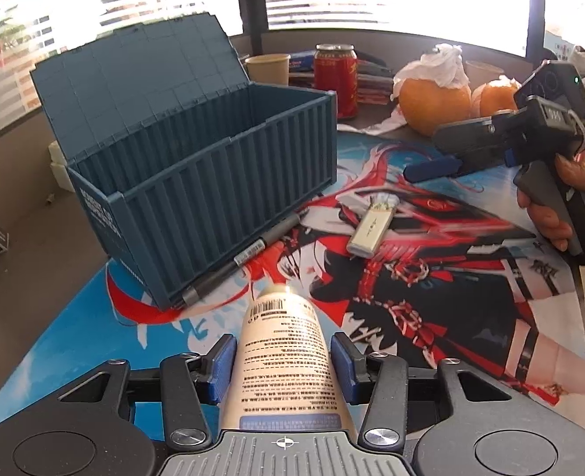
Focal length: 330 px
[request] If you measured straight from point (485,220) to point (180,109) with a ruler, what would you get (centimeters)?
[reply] The distance is about 31.0 cm.
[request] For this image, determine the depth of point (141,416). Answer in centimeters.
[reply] Maybe 15.6 cm.
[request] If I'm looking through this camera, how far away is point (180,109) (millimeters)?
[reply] Approximately 283 mm.
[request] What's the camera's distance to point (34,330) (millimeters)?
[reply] Looks like 209 mm.
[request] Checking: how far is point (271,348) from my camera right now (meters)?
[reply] The depth is 0.117 m.
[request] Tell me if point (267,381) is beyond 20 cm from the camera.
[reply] no
